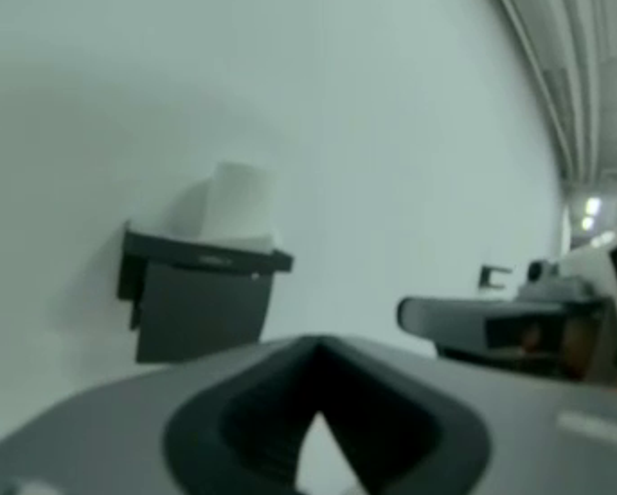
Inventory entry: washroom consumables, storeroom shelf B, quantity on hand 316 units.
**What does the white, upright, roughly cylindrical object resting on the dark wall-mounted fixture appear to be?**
It appears to be a roll of paper.

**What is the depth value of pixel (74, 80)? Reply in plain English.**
Along the camera's viewing axis, pixel (74, 80) is 20.6 cm out.

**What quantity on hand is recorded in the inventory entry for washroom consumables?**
The recorded quantity on hand is 316 units.

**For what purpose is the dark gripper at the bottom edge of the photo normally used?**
Grasping and holding objects

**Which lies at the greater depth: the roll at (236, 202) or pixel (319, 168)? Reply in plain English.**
Given the roll at (236, 202) and pixel (319, 168), the farther one from the lens is pixel (319, 168).

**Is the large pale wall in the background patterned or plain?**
Plain, without a pattern

